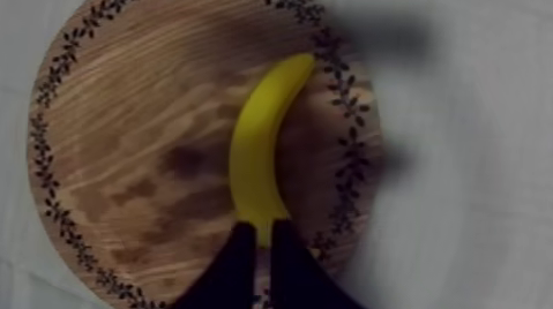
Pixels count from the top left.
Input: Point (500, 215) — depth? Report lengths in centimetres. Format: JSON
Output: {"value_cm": 31.3}
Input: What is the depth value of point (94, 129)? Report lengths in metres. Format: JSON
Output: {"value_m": 0.358}
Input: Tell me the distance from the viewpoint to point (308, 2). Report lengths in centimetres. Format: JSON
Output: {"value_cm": 31.9}
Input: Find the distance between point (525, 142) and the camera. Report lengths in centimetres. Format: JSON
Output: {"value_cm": 30.8}
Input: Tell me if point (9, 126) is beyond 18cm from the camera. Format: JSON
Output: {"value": true}
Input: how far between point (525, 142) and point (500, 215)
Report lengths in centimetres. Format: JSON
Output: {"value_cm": 5.9}
